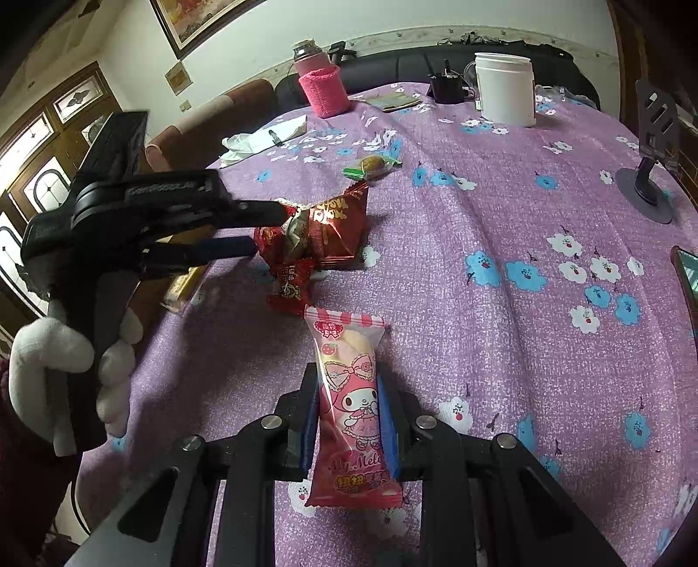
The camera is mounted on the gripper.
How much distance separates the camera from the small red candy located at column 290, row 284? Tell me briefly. 162 millimeters from the camera.
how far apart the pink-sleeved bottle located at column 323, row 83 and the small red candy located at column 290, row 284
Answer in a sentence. It's about 450 millimeters.
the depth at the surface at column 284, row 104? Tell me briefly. 1249 millimeters from the camera.
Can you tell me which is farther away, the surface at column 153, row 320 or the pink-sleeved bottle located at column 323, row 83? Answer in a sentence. That would be the pink-sleeved bottle located at column 323, row 83.
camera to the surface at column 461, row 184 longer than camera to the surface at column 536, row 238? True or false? true
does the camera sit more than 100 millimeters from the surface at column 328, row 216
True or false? true
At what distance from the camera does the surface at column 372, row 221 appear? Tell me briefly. Approximately 195 millimeters.
